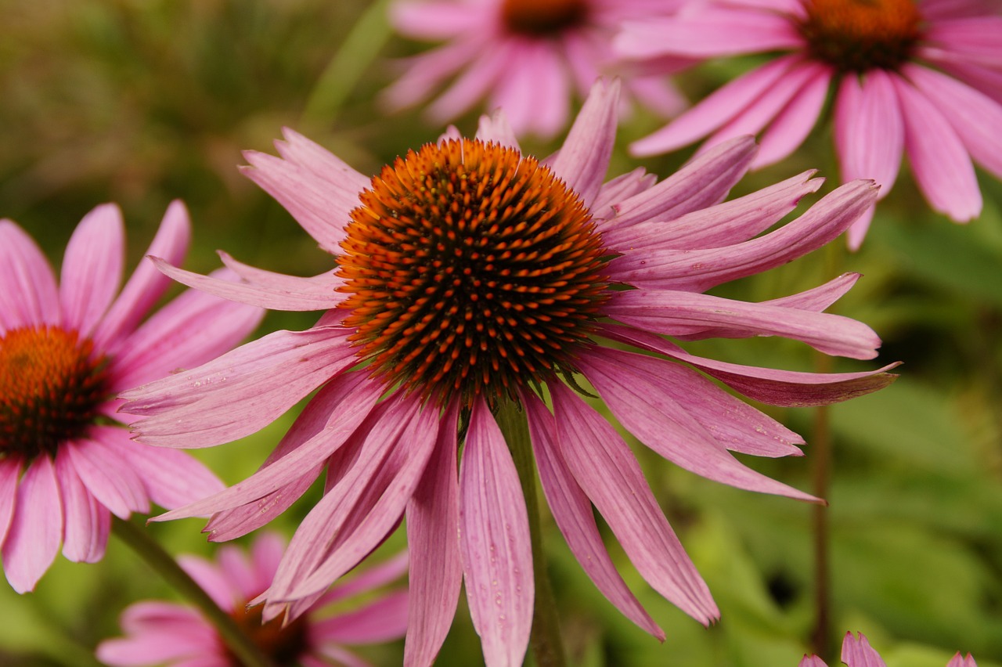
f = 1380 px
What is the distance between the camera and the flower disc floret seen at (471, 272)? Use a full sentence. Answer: The estimated depth of the flower disc floret seen at (471, 272) from the camera is 17.6cm.
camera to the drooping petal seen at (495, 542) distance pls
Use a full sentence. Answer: The range from the camera to the drooping petal seen at (495, 542) is 15.7cm.
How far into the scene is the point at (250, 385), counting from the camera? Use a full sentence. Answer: The camera sees the point at (250, 385) at a depth of 17.1cm.
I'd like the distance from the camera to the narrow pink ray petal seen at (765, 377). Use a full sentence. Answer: The narrow pink ray petal seen at (765, 377) sits 16.0cm from the camera.
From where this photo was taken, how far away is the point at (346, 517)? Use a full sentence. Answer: The depth at the point at (346, 517) is 16.0cm.
